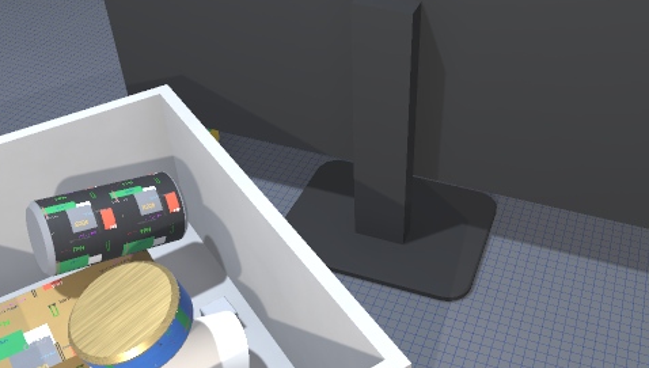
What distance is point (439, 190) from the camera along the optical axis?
83.2 cm

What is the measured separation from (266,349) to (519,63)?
1.140 ft

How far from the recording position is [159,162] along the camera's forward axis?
0.758 metres

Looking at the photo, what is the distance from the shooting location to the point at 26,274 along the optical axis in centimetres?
75.0

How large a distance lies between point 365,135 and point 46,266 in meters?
0.300

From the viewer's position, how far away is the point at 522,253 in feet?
2.502

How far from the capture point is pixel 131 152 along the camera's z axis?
73.4 cm

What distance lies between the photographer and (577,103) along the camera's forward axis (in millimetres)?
611

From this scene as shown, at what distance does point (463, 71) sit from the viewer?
0.638 metres

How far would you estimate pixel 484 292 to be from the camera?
723 mm

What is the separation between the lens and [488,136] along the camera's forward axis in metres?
0.670

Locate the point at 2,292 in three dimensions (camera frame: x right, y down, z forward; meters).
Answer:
(-0.313, 0.106, 0.746)

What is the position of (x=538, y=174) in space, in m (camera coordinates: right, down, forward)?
(0.205, -0.009, 0.674)

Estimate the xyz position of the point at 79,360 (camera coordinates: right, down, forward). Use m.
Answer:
(-0.197, 0.143, 0.613)
